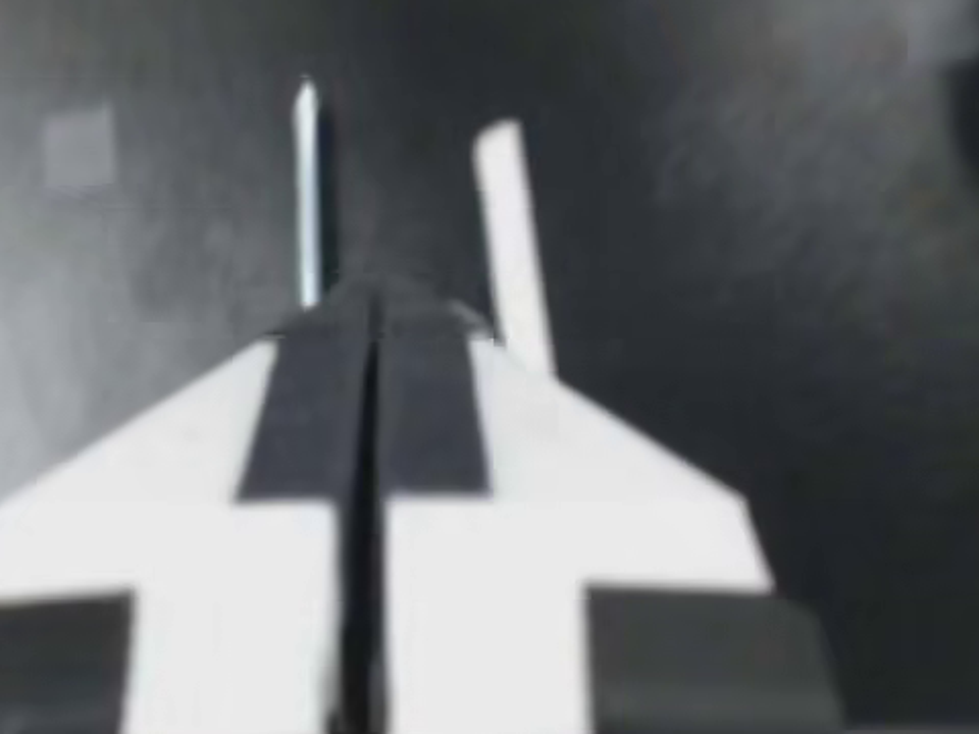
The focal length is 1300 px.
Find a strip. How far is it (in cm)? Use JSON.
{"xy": [506, 235], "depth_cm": 31.6}
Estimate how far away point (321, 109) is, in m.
0.332
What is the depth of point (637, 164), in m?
0.317
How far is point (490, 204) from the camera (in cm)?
31.9
